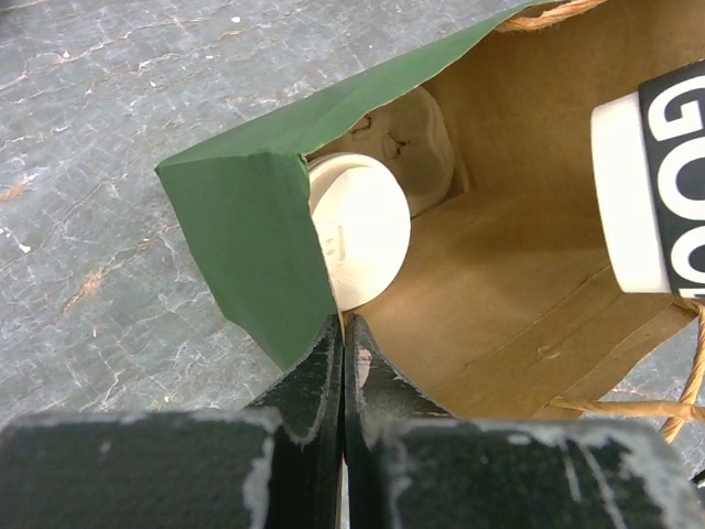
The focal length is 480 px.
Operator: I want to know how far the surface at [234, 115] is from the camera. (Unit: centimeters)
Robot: 42.9 cm.
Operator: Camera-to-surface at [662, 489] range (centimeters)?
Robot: 3.0 cm.
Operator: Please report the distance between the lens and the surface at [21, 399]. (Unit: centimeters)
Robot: 31.8 cm.
